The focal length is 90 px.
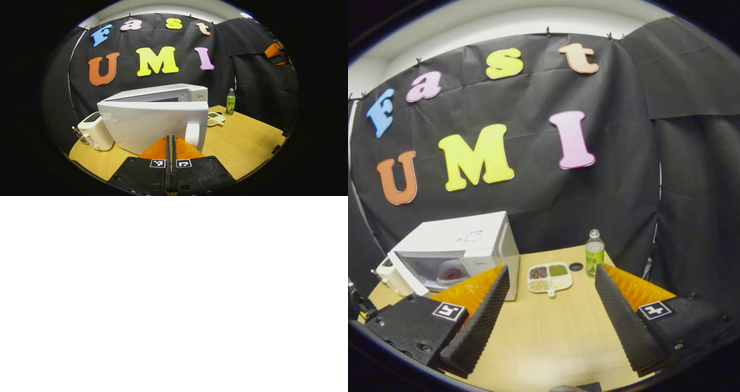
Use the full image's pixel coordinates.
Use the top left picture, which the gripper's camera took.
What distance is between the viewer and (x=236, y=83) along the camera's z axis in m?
0.800

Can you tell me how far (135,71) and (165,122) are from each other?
60.3 cm

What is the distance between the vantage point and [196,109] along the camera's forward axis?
131 millimetres

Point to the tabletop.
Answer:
(239, 139)

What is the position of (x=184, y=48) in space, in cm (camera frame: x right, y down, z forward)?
(10.1, -54.7, 69.3)

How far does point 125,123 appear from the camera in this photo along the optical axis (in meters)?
0.175

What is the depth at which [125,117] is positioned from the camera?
6.63 inches

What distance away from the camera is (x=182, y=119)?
140 mm

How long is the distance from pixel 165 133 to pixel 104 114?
0.623 ft

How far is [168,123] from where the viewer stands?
0.148 m

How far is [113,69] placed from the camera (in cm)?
52.9

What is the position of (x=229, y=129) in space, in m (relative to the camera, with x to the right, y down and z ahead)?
(0.289, 0.178, 0.352)

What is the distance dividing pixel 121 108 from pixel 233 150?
0.391 m

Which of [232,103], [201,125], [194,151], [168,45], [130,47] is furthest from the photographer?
[168,45]

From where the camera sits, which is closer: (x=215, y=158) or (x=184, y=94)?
(x=215, y=158)

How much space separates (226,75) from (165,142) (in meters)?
0.986

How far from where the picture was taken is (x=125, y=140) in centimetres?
20.9

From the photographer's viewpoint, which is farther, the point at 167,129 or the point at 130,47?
the point at 130,47
